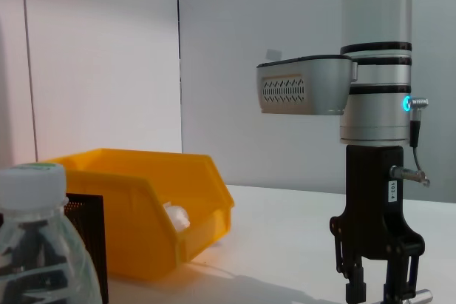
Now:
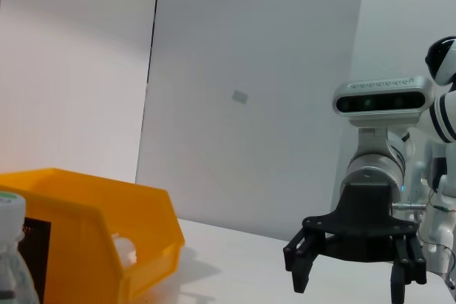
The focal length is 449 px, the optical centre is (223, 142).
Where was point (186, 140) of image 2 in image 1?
[225, 107]
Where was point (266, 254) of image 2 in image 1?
[319, 207]
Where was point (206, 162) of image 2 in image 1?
[248, 125]
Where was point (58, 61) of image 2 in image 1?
[89, 44]
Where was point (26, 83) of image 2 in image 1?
[63, 69]
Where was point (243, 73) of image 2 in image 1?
[274, 30]
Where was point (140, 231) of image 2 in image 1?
[190, 198]
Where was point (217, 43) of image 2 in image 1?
[243, 2]
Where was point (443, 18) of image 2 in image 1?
out of view
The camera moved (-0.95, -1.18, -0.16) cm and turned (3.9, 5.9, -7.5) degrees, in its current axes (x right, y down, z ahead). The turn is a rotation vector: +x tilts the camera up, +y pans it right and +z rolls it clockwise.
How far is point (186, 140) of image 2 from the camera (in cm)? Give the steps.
Same point in image 1: (225, 107)
Lens distortion: small
Corrected for the turn = (225, 107) rotated by (-3.9, -5.9, 7.5) degrees = (181, 135)
Parallax in x = 181 - 186 = -5 px, too small to triangulate
Estimated depth ≈ 90.2 cm
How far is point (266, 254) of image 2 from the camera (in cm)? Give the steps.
Same point in image 1: (319, 207)
Lens distortion: small
Corrected for the turn = (319, 207) rotated by (-3.9, -5.9, 7.5) degrees = (261, 246)
Parallax in y = 246 - 254 = -8 px, too small to triangulate
Estimated depth ≈ 74.8 cm
